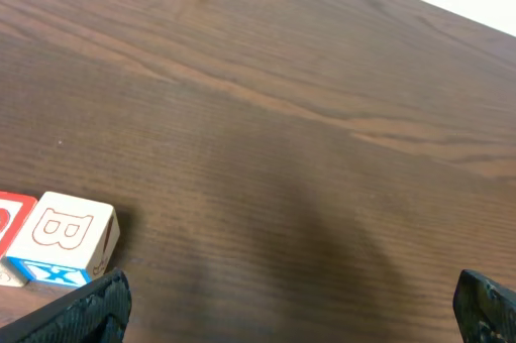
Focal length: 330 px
Query: the depth at the block @ <60, 251>, in cm?
Result: About 13.1 cm.
Query: Sideways move to line up with the block @ <60, 251>, please. Give it in cm.
Result: Left 9.2 cm.
